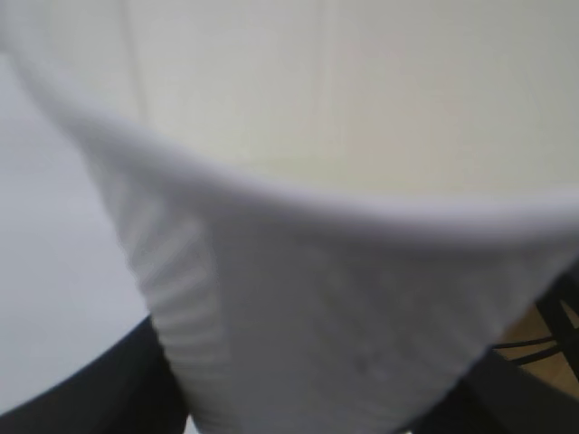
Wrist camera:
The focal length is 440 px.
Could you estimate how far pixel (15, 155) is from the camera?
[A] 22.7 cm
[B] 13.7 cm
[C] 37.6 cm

C

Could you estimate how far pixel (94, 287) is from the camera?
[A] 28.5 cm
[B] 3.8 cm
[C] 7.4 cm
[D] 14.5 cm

A

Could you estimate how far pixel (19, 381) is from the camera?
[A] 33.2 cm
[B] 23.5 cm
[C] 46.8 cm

B

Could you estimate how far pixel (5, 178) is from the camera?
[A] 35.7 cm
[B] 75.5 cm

A

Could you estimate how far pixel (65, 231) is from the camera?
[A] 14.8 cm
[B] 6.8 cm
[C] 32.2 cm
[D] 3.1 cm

C

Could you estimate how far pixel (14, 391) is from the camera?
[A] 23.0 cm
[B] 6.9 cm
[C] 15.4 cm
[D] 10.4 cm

A

